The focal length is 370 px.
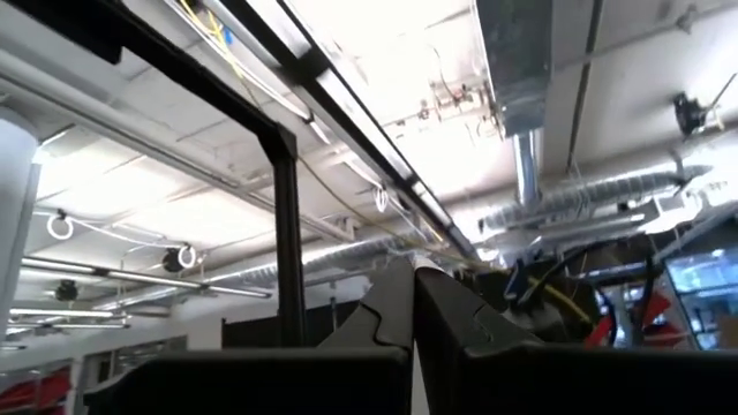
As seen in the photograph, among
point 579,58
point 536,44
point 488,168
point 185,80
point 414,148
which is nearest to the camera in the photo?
point 185,80

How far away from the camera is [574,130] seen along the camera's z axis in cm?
353.7

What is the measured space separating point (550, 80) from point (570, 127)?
142.2 cm

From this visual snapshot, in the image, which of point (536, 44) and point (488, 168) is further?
point (488, 168)

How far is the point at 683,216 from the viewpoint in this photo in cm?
466.3

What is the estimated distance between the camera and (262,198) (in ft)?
11.589

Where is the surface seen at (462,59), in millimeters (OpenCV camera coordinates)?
(616, -1016, 2532)

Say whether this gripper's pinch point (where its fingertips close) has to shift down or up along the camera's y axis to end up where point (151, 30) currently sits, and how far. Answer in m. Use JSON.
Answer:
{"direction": "up", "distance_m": 0.247}

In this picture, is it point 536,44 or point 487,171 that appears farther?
point 487,171

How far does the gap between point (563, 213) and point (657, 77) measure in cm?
200.9

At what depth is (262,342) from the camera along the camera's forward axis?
285.0 centimetres

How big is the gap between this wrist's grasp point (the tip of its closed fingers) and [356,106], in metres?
1.646

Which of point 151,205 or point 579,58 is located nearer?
point 579,58

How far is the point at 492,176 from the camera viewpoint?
13.787 ft

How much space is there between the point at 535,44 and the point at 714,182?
11.977 ft

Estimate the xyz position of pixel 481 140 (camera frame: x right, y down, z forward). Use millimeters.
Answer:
(1009, -637, 3456)

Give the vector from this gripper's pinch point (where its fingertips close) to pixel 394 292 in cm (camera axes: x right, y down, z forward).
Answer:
(-0.6, -0.1, -2.9)

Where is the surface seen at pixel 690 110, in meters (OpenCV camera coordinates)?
(2.808, -0.874, 3.271)

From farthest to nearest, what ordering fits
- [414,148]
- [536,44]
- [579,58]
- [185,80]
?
[414,148] > [579,58] > [536,44] > [185,80]

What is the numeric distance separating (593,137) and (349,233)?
2992mm

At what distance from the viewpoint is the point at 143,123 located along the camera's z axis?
8.512 ft

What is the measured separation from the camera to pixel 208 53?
7.312 feet

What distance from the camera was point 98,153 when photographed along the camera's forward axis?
2.864 meters

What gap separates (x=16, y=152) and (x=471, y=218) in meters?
4.246

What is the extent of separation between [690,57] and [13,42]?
437.0cm

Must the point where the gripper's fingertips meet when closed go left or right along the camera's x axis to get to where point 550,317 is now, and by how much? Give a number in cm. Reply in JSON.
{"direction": "right", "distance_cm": 15.6}

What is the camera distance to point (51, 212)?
351.1 cm
